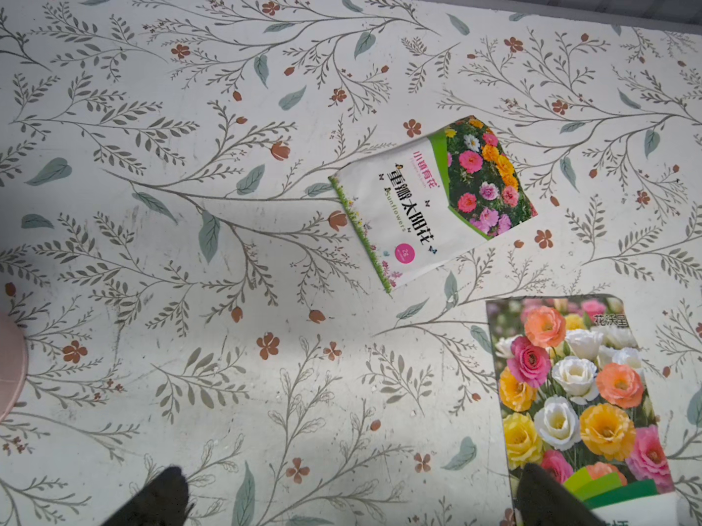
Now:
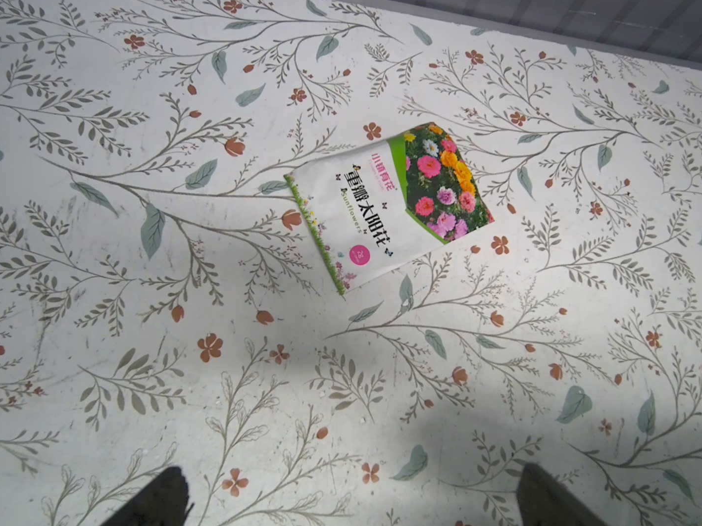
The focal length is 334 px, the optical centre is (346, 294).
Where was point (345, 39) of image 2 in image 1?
[382, 35]
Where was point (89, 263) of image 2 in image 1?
[154, 268]
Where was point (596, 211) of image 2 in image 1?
[643, 200]
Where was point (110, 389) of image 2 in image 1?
[181, 385]
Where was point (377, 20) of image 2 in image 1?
[414, 12]
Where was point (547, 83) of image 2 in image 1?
[590, 68]
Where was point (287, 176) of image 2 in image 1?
[332, 178]
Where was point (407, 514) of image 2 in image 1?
[458, 502]
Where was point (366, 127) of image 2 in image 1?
[406, 125]
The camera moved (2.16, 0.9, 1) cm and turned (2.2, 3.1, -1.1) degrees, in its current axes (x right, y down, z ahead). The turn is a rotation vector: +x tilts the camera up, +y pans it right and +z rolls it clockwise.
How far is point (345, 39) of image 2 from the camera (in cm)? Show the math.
Same point in image 1: (382, 35)
Lens distortion: small, but non-square pixels can throw off triangulation
Depth ≈ 31.7 cm
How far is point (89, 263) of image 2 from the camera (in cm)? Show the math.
Same point in image 1: (154, 268)
Lens distortion: small
Corrected for the turn = (154, 268) rotated by (-2.2, -3.1, 1.1) degrees = (130, 276)
Disparity in x = 130 − 89 = 41 px
Pixels from centre = 130 − 346 = -216 px
Depth = (focal length × move right − pixels from centre × move ahead) / disparity = (334 × 2.16 − (-216) × 1) / 41 = (721.44 − (-216)) / 41 = 937.44 / 41 = 22.9 cm
